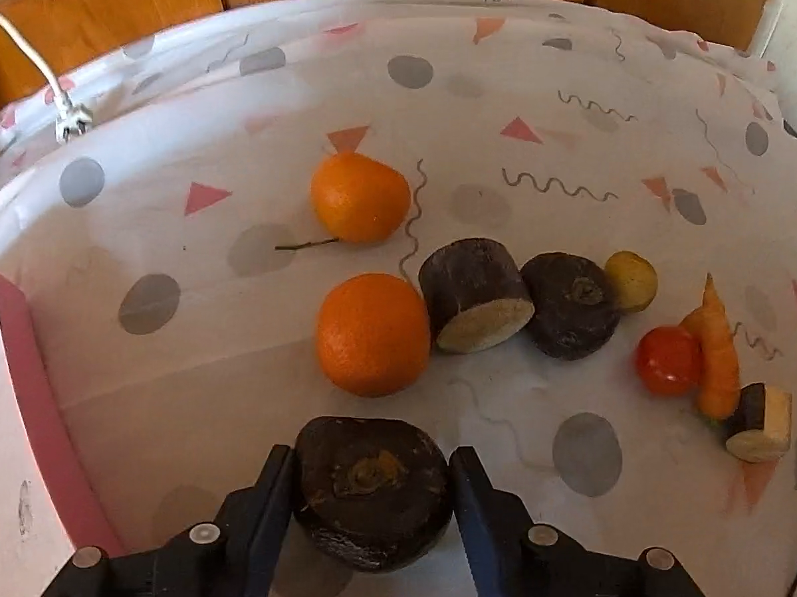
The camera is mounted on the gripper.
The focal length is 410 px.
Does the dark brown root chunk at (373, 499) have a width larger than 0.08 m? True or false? false
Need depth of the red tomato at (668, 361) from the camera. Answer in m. 0.126
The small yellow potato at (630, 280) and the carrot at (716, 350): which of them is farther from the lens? small yellow potato
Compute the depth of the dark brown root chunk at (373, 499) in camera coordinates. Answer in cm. 10.0
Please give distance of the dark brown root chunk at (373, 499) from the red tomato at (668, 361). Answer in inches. 4.7
